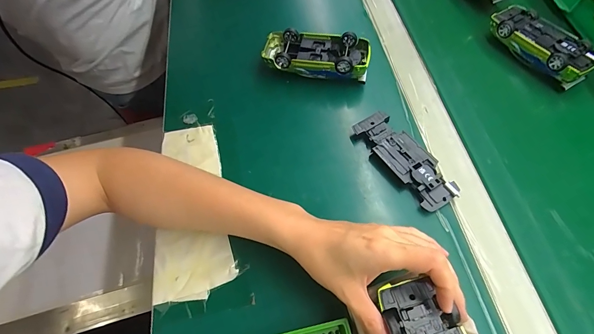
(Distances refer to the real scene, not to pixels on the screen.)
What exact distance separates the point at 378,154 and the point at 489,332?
0.18 meters

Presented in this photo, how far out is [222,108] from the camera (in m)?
0.39

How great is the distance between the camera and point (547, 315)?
273 millimetres

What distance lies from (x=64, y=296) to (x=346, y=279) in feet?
2.01

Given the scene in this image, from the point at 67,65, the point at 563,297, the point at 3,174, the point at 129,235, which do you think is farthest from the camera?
the point at 67,65

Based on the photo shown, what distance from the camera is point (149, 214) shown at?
29.4 centimetres

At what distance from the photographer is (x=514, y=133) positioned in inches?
14.32

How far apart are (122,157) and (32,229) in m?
0.10

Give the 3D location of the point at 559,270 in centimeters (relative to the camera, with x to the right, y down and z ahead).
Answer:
(24.2, 9.5, 29.2)

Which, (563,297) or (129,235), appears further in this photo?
(129,235)

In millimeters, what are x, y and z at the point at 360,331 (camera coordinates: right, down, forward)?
(48, 125, 240)

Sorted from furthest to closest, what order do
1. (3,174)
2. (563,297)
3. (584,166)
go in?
(584,166) → (563,297) → (3,174)

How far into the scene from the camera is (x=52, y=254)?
1.907 ft

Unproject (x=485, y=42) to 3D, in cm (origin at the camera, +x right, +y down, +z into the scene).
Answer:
(26.0, -17.2, 43.7)

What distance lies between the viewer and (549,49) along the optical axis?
1.256 feet

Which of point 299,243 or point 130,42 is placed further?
point 130,42

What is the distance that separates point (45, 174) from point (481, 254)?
0.38 metres

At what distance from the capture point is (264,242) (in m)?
0.28

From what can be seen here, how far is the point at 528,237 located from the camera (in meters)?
0.31

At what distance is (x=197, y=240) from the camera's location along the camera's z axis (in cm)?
31.0

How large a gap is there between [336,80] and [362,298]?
267mm

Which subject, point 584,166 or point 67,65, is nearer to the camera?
point 584,166

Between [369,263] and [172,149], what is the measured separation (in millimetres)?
255
